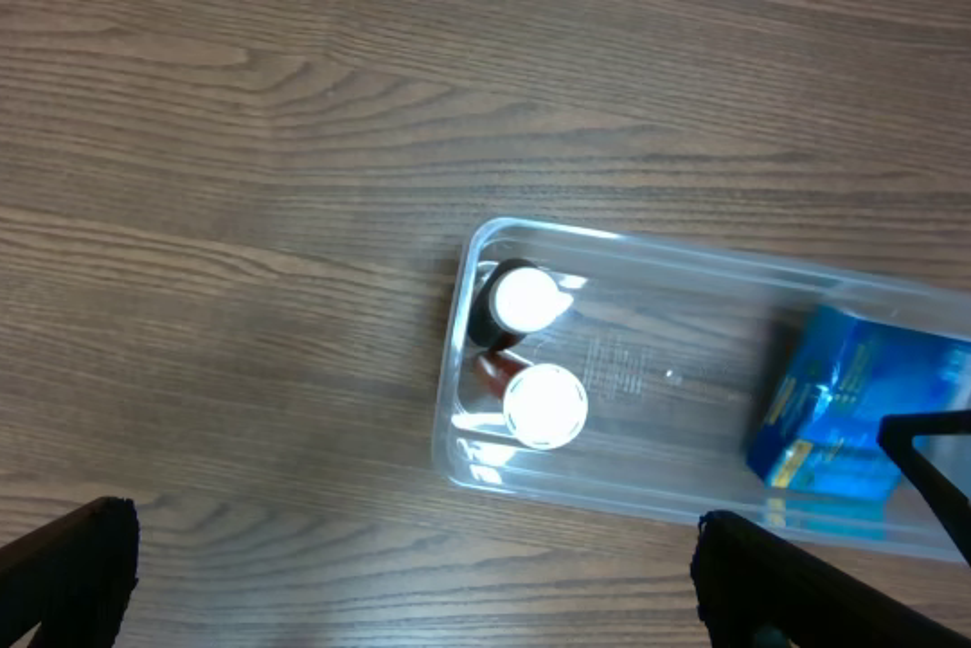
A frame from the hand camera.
left or right from the gripper to the container at [450, 449]: right
approach-axis distance from the jaw tips to the container at [450, 449] (mm): 229
